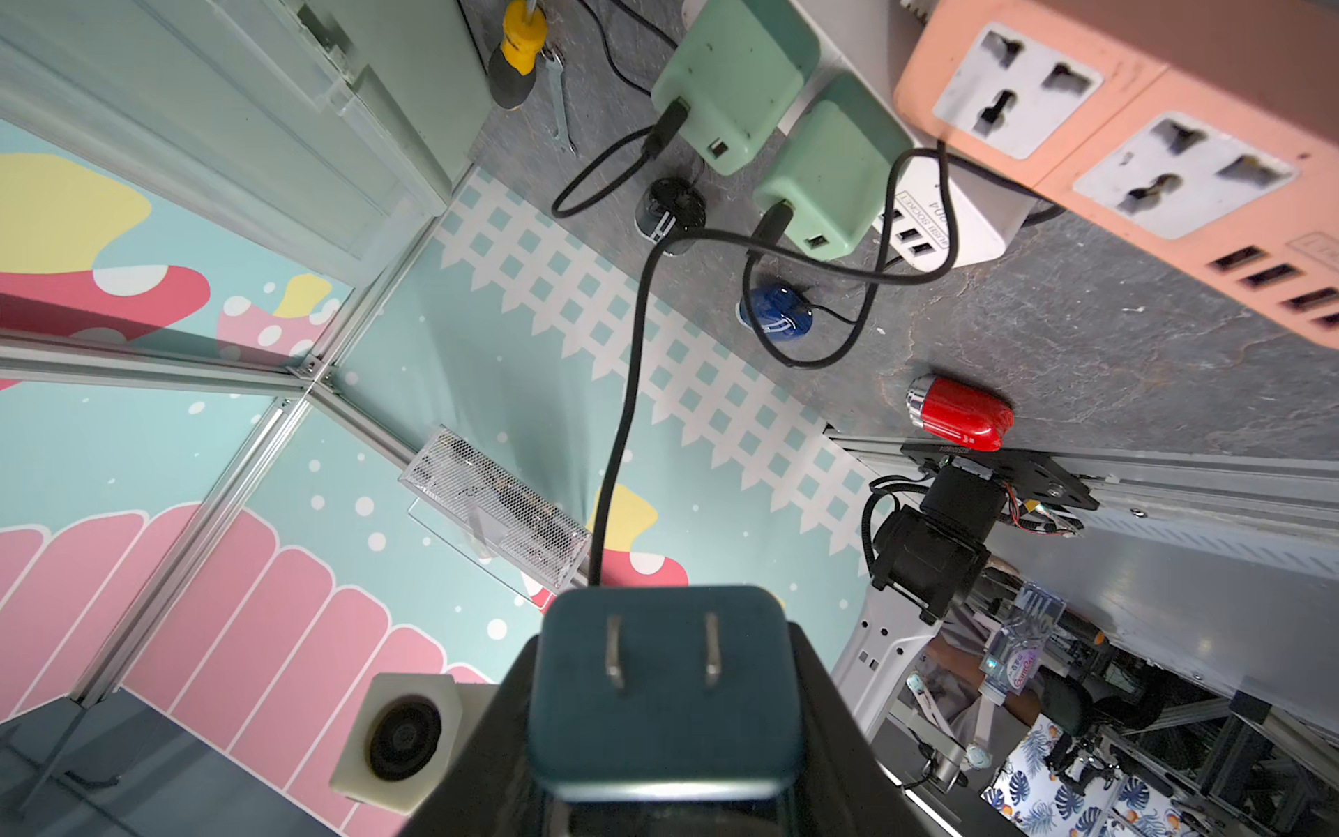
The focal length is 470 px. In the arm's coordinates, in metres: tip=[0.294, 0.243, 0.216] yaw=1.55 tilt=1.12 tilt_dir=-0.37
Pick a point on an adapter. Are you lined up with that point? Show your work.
Adapter: pixel (664, 690)
Where the gripper would land, going straight down: above the picture
Offset right in the picture ≈ -0.003 m
Offset up in the picture ≈ 0.023 m (as if seen from straight overhead; perspective puts the point's pixel below the landing spot)
Picture right, in the arm's axes = (cos(yaw), sin(yaw)) = (cos(1.55), sin(1.55)) = (0.021, 1.000)
Picture up, in the arm's axes = (-sin(yaw), cos(yaw)) = (-1.000, 0.021)
Move = offset right * picture right + offset up * picture up = -0.003 * (0.021, 1.000) + 0.023 * (-1.000, 0.021) = (-0.023, -0.003) m
Target = tip + move = (0.294, 0.243) + (-0.023, -0.003) = (0.271, 0.240) m
Length of the move = sqrt((-0.023)^2 + (-0.003)^2) = 0.023 m
Lined up (within 0.02 m)? 0.023 >= 0.02, so no
